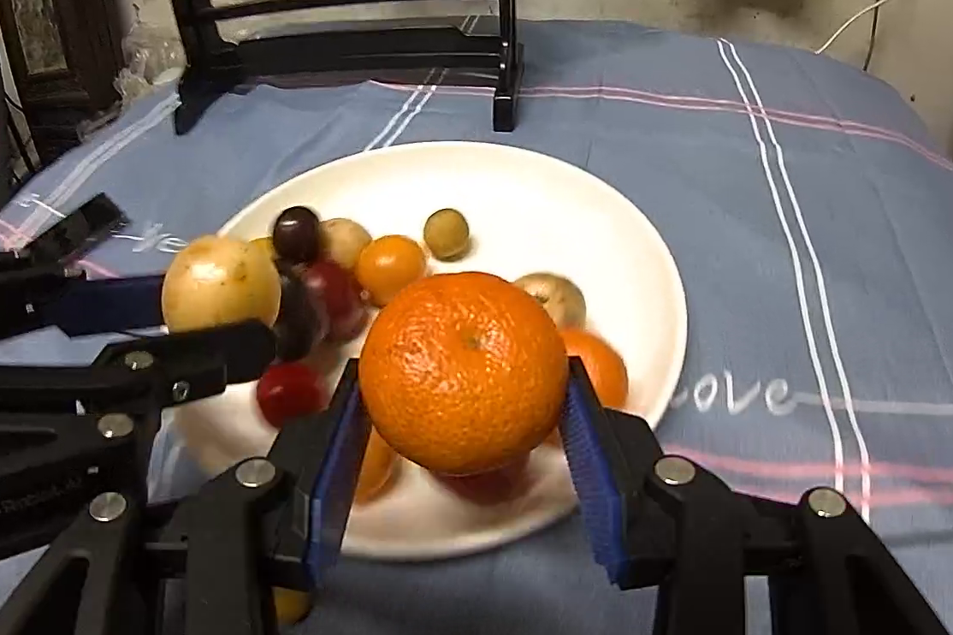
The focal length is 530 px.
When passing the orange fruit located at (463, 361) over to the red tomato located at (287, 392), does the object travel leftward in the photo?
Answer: yes
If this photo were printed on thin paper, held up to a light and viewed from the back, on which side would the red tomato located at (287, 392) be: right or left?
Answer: right
